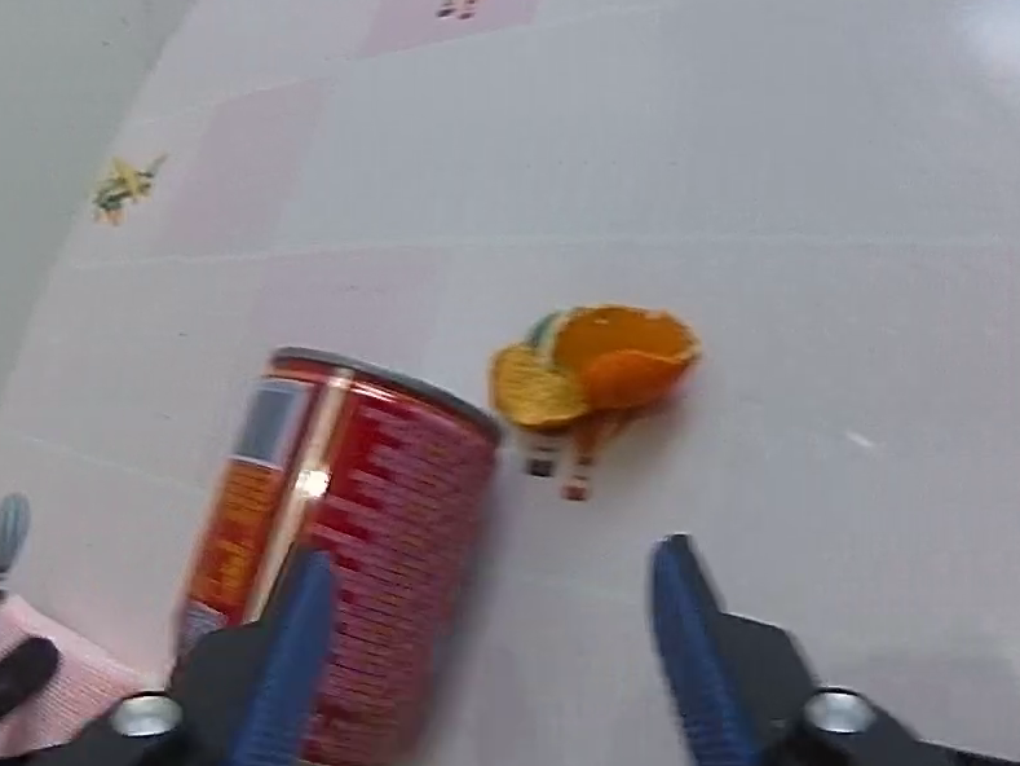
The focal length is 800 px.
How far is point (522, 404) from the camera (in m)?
0.215
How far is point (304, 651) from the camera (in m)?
0.094
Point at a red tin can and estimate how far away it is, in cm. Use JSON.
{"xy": [370, 466], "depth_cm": 16.8}
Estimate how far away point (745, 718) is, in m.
0.077
